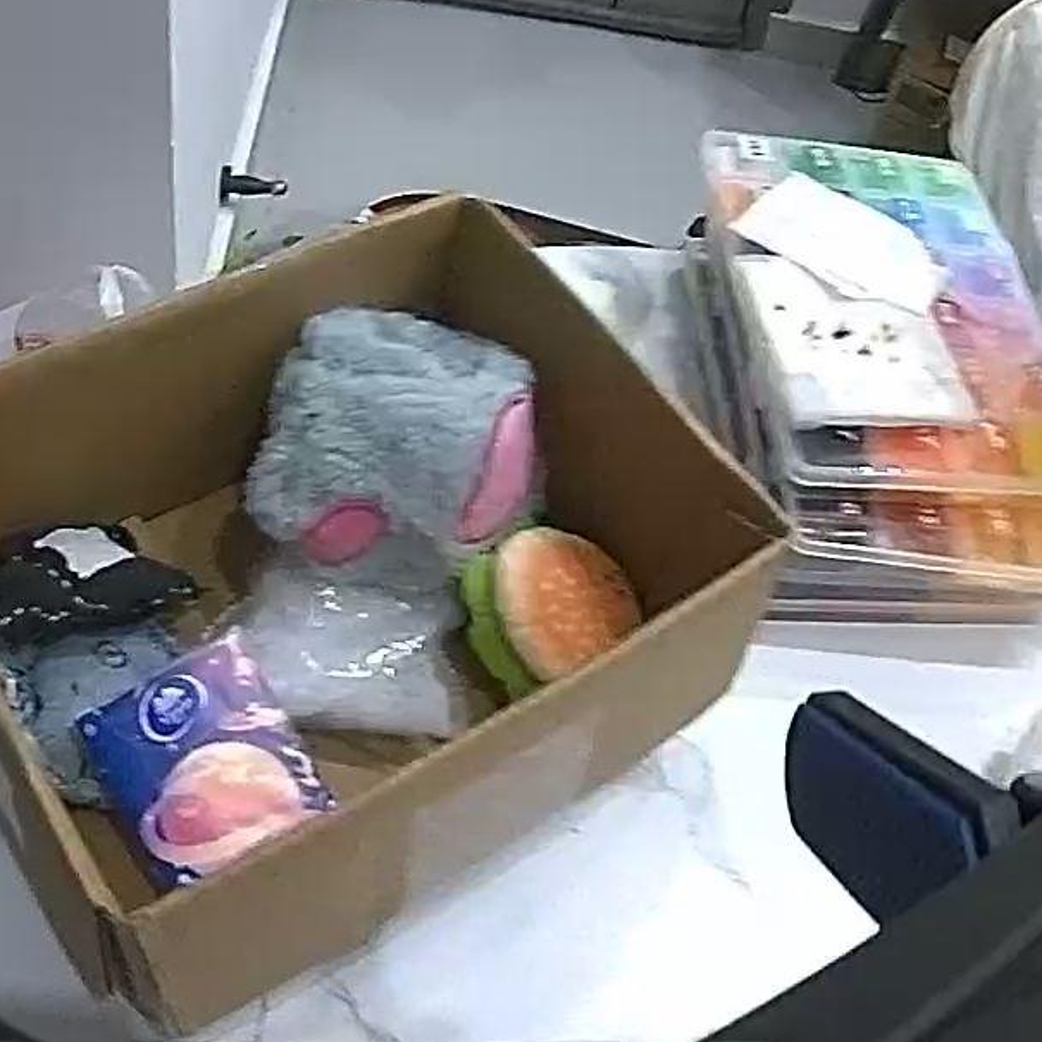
Input: I need the width of the fluffy grey toy at column 398, row 424.
1. 50 millimeters 2. 85 millimeters
Output: 2.
Input: In this picture, how far from the camera is the fluffy grey toy at column 398, row 424?
1. 161 millimeters 2. 353 millimeters 3. 777 millimeters
Output: 2.
Input: How much is the distance from the fluffy grey toy at column 398, row 424 to the cardboard box at column 140, row 417?
1. 128 millimeters 2. 83 millimeters
Output: 2.
